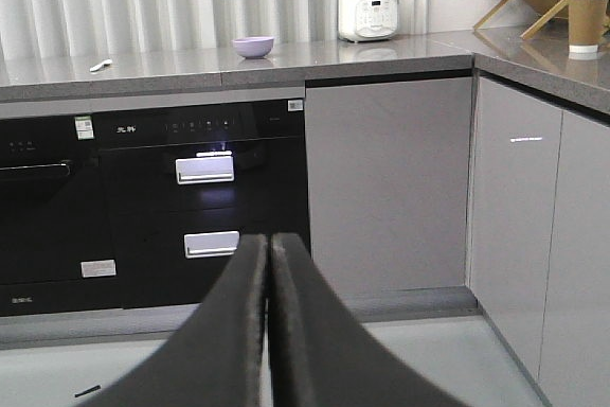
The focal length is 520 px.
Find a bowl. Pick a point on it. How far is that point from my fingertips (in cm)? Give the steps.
Where the fingertips would meet: at (272, 272), depth: about 12.0 cm
Bowl: at (253, 47), depth: about 156.8 cm
Ahead = object depth - fingertip depth = 156.8 - 12.0 = 144.8 cm
Right of the fingertips: about -5.4 cm
Down from the fingertips: about -31.2 cm
Total distance = sqrt(ahead^2 + right^2 + down^2) = sqrt(144.8^2 + (-5.4)^2 + (-31.2)^2) = 148.2 cm
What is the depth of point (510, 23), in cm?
200.2
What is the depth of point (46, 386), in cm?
148.3
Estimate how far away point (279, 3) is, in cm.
197.6
